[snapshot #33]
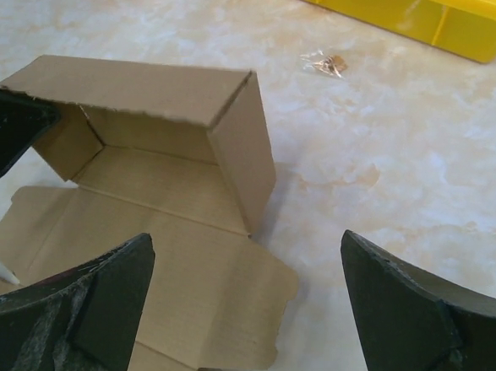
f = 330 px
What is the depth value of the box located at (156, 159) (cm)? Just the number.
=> 30
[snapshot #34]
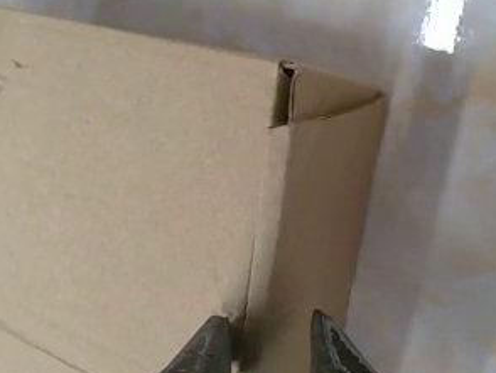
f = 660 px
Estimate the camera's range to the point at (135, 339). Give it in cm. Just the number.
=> 16
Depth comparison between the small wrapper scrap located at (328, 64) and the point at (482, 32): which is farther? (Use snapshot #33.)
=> small wrapper scrap located at (328, 64)
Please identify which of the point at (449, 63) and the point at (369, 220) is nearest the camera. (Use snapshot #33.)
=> point at (369, 220)
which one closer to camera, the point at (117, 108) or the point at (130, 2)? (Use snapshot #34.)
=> point at (117, 108)
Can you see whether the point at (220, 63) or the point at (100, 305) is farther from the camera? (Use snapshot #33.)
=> point at (220, 63)
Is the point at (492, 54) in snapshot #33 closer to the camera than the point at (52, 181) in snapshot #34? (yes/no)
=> No.
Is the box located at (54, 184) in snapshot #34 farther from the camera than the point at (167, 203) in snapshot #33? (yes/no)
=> No.
